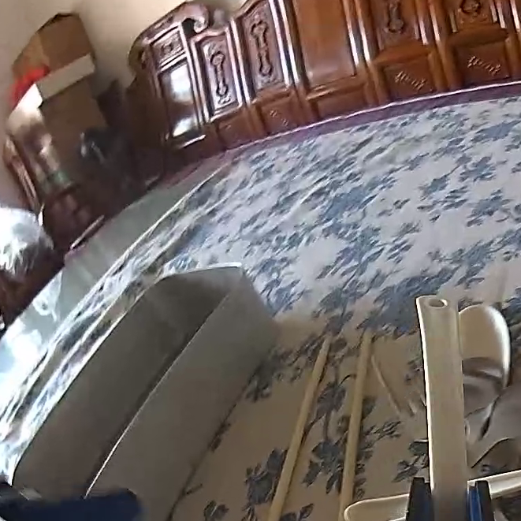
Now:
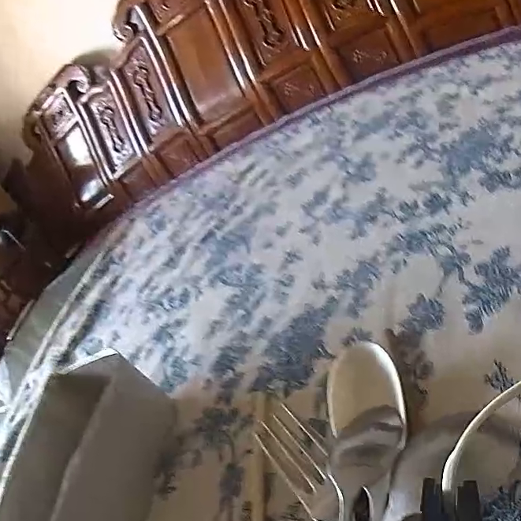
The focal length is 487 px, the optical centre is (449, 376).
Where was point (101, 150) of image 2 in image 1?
[203, 91]
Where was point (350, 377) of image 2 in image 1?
[466, 329]
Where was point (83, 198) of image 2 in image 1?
[175, 132]
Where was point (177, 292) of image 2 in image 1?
[287, 234]
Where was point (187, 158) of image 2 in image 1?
[285, 118]
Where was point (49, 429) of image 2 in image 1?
[144, 326]
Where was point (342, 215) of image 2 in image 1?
[460, 203]
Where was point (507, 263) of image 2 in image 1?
out of view
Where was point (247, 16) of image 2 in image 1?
out of view
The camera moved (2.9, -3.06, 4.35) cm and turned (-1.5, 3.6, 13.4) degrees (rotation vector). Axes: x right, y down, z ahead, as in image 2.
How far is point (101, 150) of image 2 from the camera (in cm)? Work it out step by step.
In image 1: (203, 91)
Lens distortion: too large to triangulate
Estimated depth ≈ 126.5 cm
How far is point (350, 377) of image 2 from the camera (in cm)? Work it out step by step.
In image 1: (466, 329)
Lens distortion: small
Without the rotation = (466, 329) rotated by (1.5, -3.6, -13.4) degrees = (423, 317)
Shift in x = 423 − 350 = 73 px
Pixels from centre = 423 − 449 = -26 px
Depth = (focal length × move right − pixels from centre × move ahead) / shift = (487 × 2.9 − (-26) × 4.35) / 73 = (1412.3 − (-113.1)) / 73 = 1525.4 / 73 = 20.9 cm
